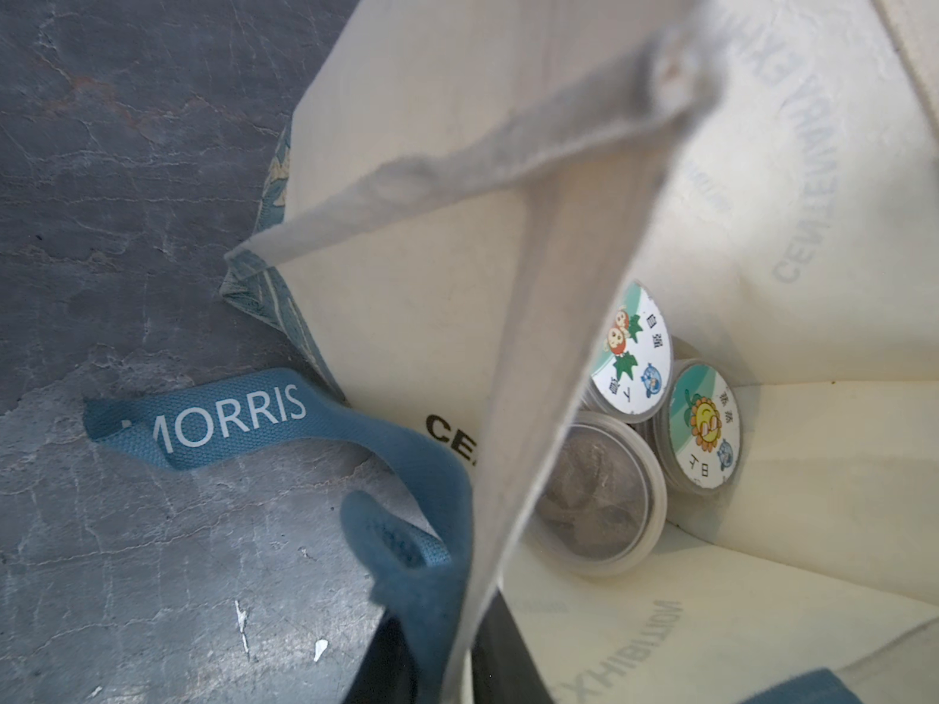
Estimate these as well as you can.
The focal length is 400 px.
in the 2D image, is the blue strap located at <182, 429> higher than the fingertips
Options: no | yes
yes
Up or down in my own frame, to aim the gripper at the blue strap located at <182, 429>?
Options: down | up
down
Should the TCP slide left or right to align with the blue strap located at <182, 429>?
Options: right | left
left
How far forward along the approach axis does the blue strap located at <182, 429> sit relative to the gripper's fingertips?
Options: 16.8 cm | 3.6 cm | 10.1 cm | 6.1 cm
10.1 cm
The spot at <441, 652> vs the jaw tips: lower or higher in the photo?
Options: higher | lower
lower
